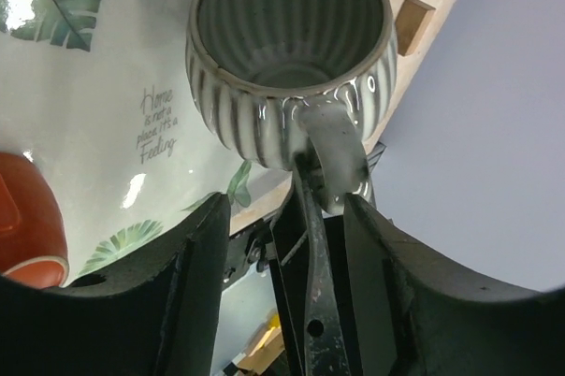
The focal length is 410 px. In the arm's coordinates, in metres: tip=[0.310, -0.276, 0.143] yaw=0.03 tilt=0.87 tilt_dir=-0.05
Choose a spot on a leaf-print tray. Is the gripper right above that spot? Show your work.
Leaf-print tray: pixel (36, 13)
Spot straight below the gripper: (99, 63)
Offset right in the picture: about -0.015 m
Offset up in the picture: about 0.035 m
Picture right, in the arm's axes = (cos(yaw), sin(yaw)) = (cos(0.03), sin(0.03)) = (1.000, 0.030)
Picture up, in the arm's axes = (-sin(yaw), cos(yaw)) = (-0.030, 1.000)
Move = offset right * picture right + offset up * picture up = -0.015 * (1.000, 0.030) + 0.035 * (-0.030, 1.000) = (-0.016, 0.035) m
Target = tip + move = (0.310, -0.276) + (-0.016, 0.035) = (0.294, -0.241) m
Length of the move = sqrt((-0.016)^2 + 0.035^2) = 0.038 m
Lined up (within 0.02 m)? 0.038 >= 0.02, so no
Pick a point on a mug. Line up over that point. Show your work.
Mug: pixel (292, 43)
Spot straight below the gripper: (99, 63)
Offset right in the picture: about 0.079 m
Offset up in the picture: about -0.006 m, after correcting for the viewing angle (in raw pixels, the point is above the landing spot)
Picture right, in the arm's axes = (cos(yaw), sin(yaw)) = (cos(0.03), sin(0.03)) = (1.000, 0.030)
Picture up, in the arm's axes = (-sin(yaw), cos(yaw)) = (-0.030, 1.000)
Move = offset right * picture right + offset up * picture up = 0.079 * (1.000, 0.030) + (-0.006) * (-0.030, 1.000) = (0.079, -0.004) m
Target = tip + move = (0.310, -0.276) + (0.079, -0.004) = (0.389, -0.280) m
Length of the move = sqrt(0.079^2 + (-0.004)^2) = 0.079 m
Already lined up (within 0.02 m)? 0.079 >= 0.02, so no
